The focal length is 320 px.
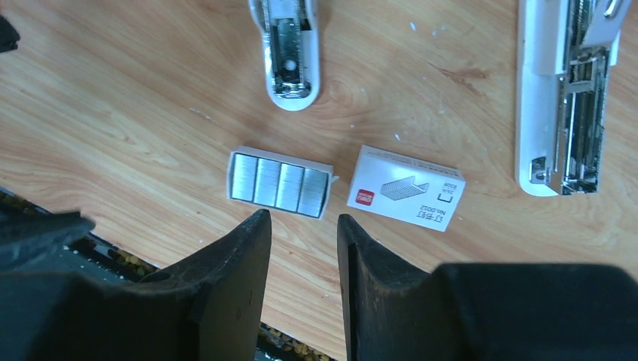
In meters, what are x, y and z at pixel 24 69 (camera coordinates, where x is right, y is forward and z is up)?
(-0.172, 0.189, 0.065)

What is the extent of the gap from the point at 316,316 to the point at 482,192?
5.27 inches

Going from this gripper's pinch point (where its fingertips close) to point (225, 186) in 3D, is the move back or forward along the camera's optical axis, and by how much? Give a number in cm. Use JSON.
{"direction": "forward", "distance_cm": 4.8}

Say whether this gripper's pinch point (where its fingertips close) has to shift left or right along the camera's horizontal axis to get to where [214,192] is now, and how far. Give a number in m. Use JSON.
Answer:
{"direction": "left", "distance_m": 0.057}

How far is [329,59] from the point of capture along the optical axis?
0.17 metres

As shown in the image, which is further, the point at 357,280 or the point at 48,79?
the point at 48,79

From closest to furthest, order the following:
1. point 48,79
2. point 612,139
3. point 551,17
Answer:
1. point 551,17
2. point 612,139
3. point 48,79

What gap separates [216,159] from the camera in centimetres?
19.2

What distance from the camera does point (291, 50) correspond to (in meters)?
0.15

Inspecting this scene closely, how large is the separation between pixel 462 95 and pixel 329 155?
0.246 ft

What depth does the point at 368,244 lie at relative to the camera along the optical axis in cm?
10.0

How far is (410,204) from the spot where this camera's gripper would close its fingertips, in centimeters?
5.8

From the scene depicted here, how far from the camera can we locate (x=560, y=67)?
12.8cm

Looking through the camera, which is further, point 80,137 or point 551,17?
point 80,137

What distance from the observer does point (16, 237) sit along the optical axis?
85 millimetres

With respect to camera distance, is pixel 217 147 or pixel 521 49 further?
pixel 217 147

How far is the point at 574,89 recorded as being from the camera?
5.09 inches

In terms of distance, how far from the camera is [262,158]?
0.573 feet

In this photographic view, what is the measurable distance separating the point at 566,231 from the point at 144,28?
25.7 cm

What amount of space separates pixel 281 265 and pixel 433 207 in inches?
4.09

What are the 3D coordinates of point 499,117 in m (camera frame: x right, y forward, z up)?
(0.093, 0.163, 0.031)

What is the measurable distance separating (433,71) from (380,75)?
26 mm

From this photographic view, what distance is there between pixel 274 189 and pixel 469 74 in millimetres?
116

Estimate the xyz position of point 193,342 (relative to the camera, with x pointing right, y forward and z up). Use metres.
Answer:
(-0.023, 0.060, -0.031)

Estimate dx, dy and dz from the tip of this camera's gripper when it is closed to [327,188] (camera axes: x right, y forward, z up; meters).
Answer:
(0.012, 0.024, 0.013)

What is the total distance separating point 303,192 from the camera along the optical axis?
177mm

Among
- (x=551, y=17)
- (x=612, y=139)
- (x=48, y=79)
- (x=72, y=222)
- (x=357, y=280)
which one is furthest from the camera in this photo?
(x=48, y=79)
